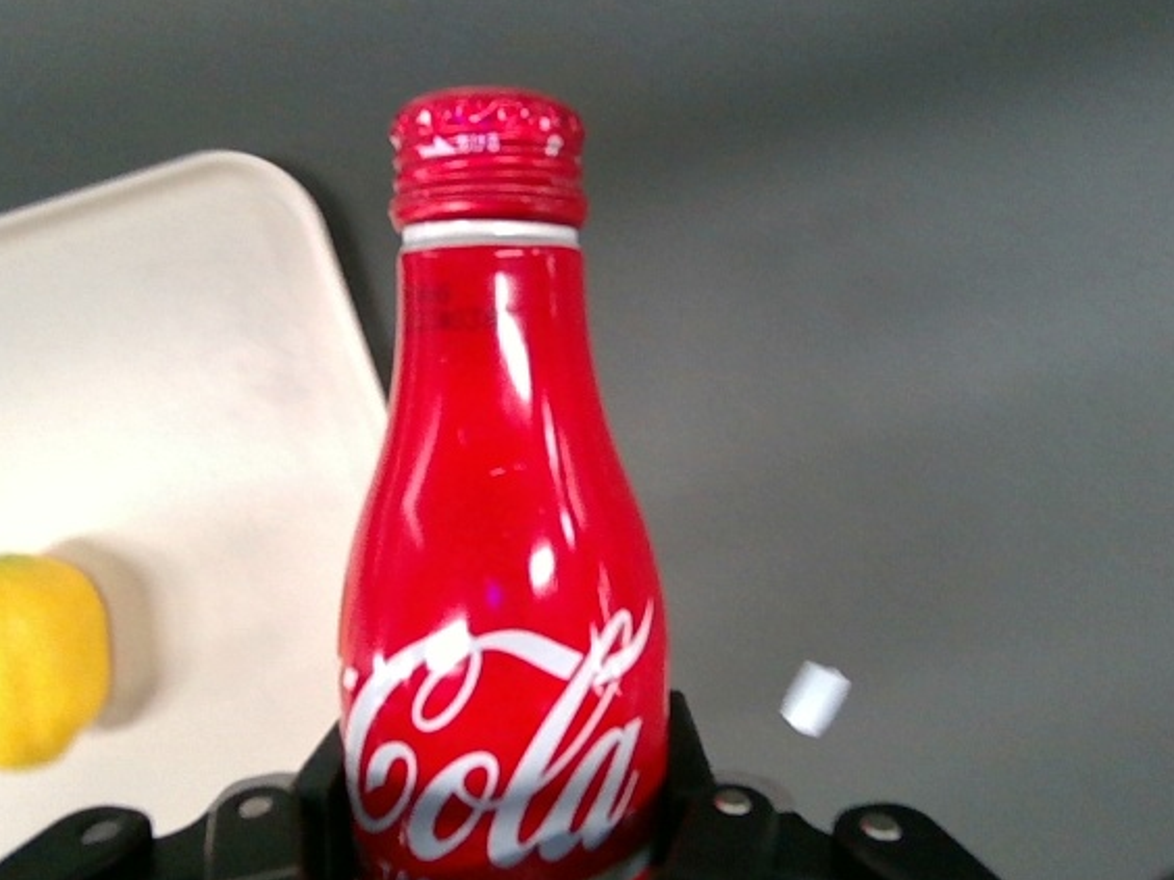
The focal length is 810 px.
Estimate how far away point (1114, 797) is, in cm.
36.1
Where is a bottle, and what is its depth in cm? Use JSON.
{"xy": [504, 681], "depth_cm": 10.1}
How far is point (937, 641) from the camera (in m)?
0.34
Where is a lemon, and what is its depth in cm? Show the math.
Location: (19, 629)
Opposite edges: (18, 554), (18, 768)
Size in the image = 768 - 554 = 214 px
Real size: about 7.6 cm
Depth = focal length * real size / size in the image = 810 * 7.6 / 214 = 28.8 cm
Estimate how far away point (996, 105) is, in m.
0.31
